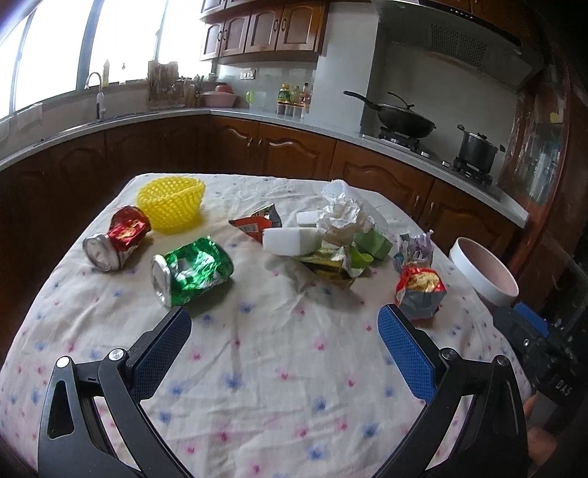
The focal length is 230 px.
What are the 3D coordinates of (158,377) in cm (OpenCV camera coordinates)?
(-5.0, 5.4, 6.9)

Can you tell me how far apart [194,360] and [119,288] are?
0.424ft

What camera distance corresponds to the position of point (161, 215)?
29.0 cm

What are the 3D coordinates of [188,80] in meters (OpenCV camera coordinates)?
(-0.742, -1.268, 1.332)

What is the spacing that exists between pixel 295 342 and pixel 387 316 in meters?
0.125

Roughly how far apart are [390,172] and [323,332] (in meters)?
0.844

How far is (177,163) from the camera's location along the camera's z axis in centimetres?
126.8

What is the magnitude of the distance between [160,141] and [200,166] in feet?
1.138

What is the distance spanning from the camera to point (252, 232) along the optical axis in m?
0.321

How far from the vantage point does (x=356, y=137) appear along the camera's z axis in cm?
89.9

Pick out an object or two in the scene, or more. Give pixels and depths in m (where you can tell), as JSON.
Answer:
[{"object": "red snack bag", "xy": [419, 292], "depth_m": 0.218}, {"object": "yellow mesh cup", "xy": [171, 204]}, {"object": "crushed red can", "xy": [118, 239], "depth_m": 0.216}, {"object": "pot", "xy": [478, 151]}, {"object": "crushed green can", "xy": [191, 270], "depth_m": 0.222}, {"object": "white block", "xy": [290, 241], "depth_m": 0.253}]

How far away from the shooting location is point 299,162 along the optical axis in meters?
1.086

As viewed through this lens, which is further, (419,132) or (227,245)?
(419,132)

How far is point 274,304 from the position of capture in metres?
0.238

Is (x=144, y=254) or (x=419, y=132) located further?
(x=419, y=132)

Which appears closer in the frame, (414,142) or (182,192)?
(182,192)

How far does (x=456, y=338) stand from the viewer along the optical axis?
208 millimetres

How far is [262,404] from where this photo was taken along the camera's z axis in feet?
0.484
